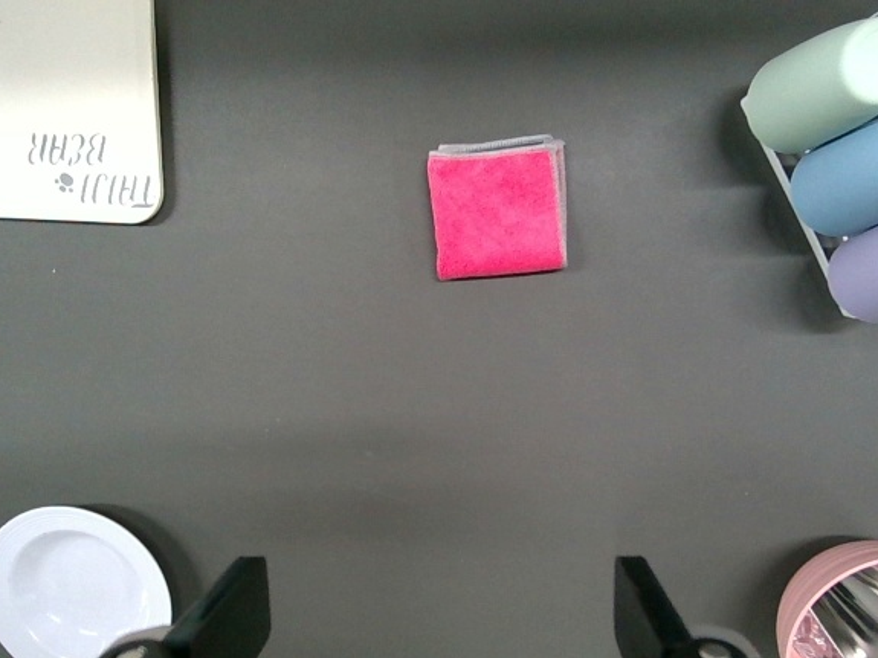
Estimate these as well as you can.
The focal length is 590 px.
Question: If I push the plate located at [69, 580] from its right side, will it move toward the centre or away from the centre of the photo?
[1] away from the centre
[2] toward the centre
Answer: 1

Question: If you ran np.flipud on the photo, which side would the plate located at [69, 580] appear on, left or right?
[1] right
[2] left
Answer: 2

